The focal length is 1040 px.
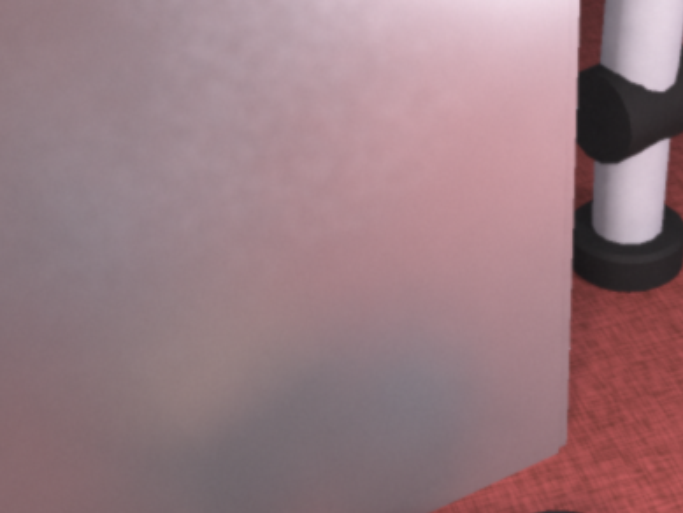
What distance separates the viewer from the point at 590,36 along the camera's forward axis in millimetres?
1120

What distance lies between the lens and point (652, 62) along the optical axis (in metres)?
0.669

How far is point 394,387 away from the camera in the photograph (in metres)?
0.559

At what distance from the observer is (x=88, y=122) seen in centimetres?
41.0

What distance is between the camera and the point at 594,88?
693 mm

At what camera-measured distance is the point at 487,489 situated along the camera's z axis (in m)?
0.638

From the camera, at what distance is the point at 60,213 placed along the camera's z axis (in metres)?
0.426

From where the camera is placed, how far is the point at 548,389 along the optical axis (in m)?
0.616

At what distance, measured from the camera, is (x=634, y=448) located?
649mm
